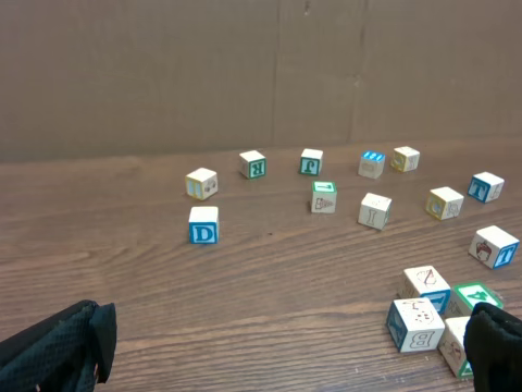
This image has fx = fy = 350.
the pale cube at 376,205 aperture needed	3 cm.
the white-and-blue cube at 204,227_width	3 cm.
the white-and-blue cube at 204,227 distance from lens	38 cm.
